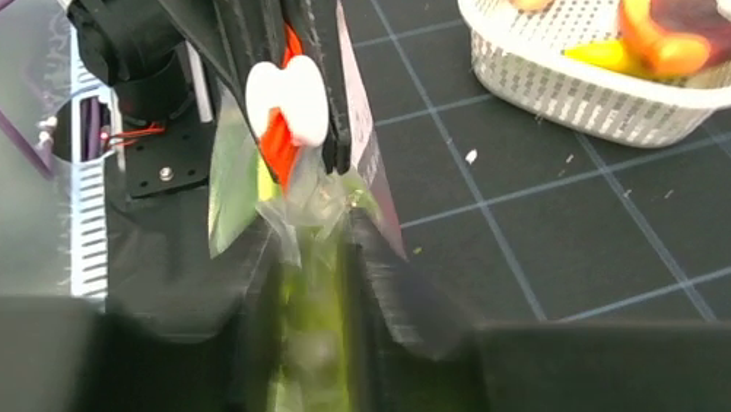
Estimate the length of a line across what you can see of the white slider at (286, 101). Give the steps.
Real span ~ 1.5 cm
Opposite edges: (245, 101), (326, 101)
Span in pixels = 326 - 245 = 81 px
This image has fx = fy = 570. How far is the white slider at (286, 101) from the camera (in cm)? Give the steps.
Depth = focal length * real span / span in pixels = 570 * 1.5 / 81 = 10.6 cm
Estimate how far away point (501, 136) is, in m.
0.490
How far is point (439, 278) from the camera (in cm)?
41.5
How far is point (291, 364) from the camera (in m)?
0.127
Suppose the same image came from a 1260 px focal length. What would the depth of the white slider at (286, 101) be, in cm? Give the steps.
Depth = focal length * real span / span in pixels = 1260 * 1.5 / 81 = 23.3 cm
